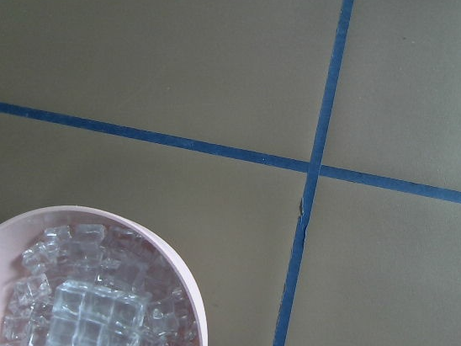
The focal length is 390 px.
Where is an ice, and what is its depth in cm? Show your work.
Pixel: (15, 326)
Edge pixels: (14, 340), (16, 316)
Apparent size = √((16 − 14)² + (340 − 316)²) = 24 px
True size ≈ 1.9 cm
Distance from the camera = focal length × true size ÷ apparent size = 390 × 1.9 ÷ 24 = 30.9 cm
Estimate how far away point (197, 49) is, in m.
0.378
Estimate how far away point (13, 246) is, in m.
0.308
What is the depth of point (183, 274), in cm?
27.7
